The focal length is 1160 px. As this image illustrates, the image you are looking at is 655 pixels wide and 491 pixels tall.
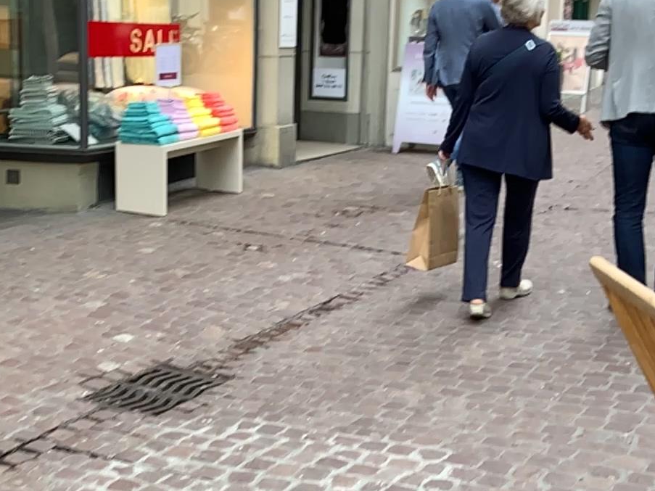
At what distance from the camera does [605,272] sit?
2406 millimetres

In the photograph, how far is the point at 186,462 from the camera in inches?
151

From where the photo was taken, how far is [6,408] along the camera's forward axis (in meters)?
4.34

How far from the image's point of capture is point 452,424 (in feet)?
13.4

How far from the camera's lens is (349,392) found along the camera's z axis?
4.46m

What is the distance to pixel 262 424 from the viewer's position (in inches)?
163

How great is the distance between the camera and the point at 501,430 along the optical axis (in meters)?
4.01
